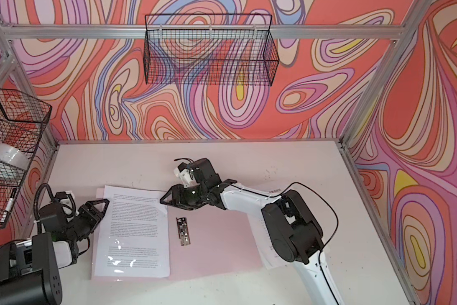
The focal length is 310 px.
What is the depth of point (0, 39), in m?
0.92
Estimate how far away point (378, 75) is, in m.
1.04
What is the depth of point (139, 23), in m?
0.93
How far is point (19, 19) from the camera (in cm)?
90.3
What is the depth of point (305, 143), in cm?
128.5
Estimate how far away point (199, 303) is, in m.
0.84
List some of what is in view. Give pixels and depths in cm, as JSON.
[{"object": "white tape roll", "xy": [6, 160], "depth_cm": 74.4}]
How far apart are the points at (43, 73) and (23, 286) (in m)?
0.80
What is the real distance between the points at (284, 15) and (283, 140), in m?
0.51
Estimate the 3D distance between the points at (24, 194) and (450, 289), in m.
1.10
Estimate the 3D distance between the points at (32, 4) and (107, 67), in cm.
26.6
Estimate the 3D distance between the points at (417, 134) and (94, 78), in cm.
102.7
